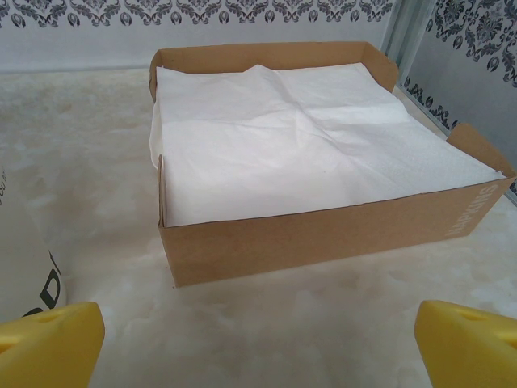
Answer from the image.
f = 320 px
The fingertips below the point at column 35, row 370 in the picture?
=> No.
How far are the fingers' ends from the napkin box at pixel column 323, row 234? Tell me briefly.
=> 0.094 m in a straight line.
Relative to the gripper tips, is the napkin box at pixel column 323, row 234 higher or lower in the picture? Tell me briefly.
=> In the picture, the napkin box at pixel column 323, row 234 appears higher than the gripper tips.
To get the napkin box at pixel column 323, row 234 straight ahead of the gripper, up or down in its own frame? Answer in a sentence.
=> Move the gripper down.
